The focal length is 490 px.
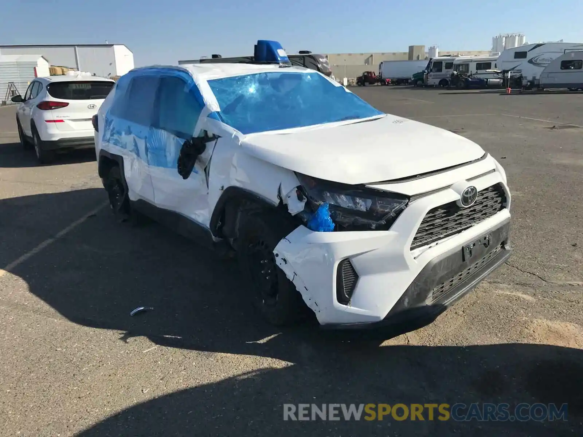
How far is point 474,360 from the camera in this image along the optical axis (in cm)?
313

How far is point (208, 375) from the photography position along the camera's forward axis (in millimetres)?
3072

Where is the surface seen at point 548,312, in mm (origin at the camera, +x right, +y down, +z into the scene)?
(1938, 706, 3680)

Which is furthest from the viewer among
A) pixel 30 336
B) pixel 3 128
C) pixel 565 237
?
pixel 3 128

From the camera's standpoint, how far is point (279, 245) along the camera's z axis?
3047 millimetres

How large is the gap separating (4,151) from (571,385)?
1356 cm

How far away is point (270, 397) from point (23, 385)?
156cm

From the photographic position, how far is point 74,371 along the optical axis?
10.4 ft

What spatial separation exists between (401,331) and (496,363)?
698mm

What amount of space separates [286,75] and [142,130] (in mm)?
1547

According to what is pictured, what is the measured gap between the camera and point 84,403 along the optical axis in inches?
113

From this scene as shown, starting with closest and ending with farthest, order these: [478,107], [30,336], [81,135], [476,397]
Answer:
[476,397] → [30,336] → [81,135] → [478,107]

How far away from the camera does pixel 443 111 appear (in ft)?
68.5

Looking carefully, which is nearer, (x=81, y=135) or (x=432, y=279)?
(x=432, y=279)

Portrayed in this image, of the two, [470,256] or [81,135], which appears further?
[81,135]

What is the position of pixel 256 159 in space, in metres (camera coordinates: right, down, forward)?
(-0.24, -0.40, 3.32)

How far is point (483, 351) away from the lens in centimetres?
322

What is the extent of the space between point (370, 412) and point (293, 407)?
0.43 metres

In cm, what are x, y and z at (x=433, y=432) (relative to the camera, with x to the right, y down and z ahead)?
(74, 112, 256)

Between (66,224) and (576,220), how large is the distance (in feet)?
20.4

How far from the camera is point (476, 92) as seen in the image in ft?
119

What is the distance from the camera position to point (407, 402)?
279cm

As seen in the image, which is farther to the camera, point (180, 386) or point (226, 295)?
point (226, 295)
